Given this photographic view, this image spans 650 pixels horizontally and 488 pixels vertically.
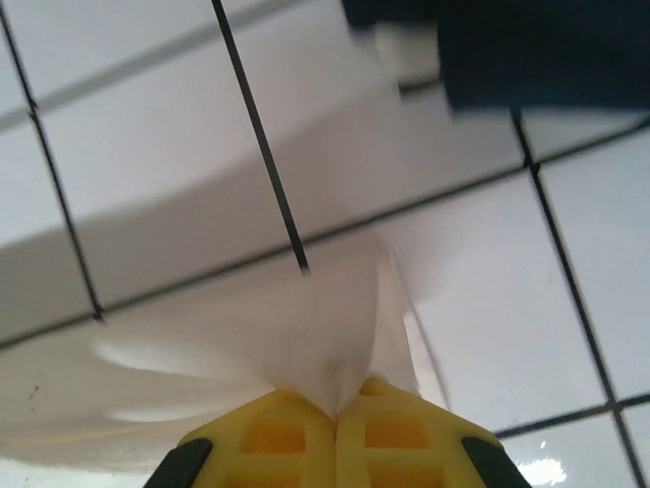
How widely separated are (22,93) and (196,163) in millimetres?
93

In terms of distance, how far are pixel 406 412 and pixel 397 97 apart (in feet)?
0.429

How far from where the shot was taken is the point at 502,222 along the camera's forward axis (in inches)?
6.29

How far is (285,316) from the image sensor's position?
172 millimetres

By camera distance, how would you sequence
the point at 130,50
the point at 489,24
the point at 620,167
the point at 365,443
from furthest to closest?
the point at 130,50
the point at 620,167
the point at 489,24
the point at 365,443

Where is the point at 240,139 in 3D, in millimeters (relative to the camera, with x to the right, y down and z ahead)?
(-37, -47, 173)

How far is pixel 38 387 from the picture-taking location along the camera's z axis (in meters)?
0.189

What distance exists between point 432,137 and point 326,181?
0.046 meters

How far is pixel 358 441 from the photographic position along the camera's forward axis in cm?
6.2

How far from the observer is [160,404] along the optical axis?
0.586 feet

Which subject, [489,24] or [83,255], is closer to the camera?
[489,24]

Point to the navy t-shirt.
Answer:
[529,46]

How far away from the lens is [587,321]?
0.156m

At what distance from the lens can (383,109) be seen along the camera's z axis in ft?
0.541

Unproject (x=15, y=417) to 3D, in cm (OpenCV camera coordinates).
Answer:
(-14.8, 8.1, 19.0)

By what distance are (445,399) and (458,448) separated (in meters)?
0.114

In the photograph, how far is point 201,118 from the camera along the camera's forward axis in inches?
6.91

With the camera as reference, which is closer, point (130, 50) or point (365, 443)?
point (365, 443)
